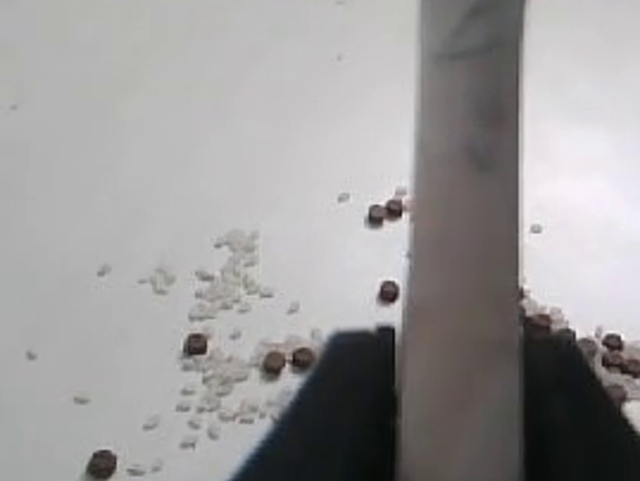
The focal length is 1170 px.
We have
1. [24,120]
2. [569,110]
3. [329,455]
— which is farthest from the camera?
[569,110]

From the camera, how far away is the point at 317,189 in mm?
467

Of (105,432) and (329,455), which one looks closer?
(329,455)

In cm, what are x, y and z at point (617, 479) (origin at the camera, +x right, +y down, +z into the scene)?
(2.2, 1.8, 8.8)

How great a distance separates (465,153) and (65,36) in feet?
1.47

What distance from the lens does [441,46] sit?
0.332 ft

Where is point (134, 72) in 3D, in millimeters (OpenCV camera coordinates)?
(-79, -72, 508)

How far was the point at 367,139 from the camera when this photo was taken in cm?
49.6

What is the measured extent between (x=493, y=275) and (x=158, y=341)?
1.015 feet

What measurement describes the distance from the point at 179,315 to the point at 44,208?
7.1 centimetres

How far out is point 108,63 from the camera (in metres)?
0.51

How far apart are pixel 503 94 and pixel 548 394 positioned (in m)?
0.03

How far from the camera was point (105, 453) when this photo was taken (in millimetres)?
360

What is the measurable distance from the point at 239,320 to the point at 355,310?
0.135ft

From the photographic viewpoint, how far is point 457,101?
3.92 inches

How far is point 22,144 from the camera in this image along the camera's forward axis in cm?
46.3

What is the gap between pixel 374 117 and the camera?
1.668 ft

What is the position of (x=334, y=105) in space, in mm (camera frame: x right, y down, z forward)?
(6, -59, 512)

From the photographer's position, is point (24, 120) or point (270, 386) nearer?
point (270, 386)

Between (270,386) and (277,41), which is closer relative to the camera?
(270,386)

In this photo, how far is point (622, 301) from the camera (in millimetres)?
442

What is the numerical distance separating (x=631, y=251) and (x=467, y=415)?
389 millimetres

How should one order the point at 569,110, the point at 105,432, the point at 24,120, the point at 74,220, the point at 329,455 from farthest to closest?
the point at 569,110, the point at 24,120, the point at 74,220, the point at 105,432, the point at 329,455
